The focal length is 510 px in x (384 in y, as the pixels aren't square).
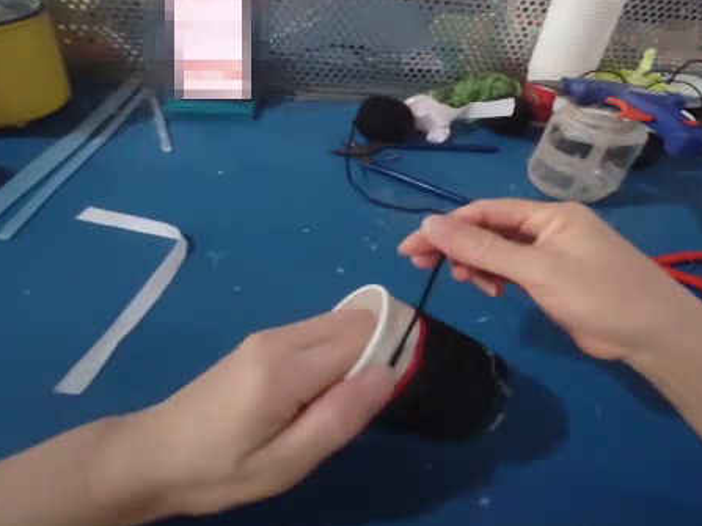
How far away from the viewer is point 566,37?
443 millimetres

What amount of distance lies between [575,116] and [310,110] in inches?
12.10

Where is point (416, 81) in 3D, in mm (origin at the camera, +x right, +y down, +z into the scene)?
(82, -305, 597)

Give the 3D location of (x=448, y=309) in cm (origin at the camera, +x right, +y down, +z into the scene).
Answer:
(6.6, 3.9, 34.4)

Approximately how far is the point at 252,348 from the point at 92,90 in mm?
515

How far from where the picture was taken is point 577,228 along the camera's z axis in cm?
20.0

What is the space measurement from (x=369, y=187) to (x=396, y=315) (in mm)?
254

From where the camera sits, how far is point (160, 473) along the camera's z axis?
206mm

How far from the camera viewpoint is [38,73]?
0.470 metres

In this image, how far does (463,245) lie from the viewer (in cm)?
20.7

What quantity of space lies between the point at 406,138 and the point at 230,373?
0.377 metres

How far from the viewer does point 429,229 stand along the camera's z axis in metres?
0.212

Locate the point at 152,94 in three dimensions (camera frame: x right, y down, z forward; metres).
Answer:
(-0.218, -0.247, 0.556)

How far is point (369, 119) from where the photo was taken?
0.490 m

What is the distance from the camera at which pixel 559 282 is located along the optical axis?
19.2 centimetres

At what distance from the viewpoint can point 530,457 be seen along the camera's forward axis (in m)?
0.280
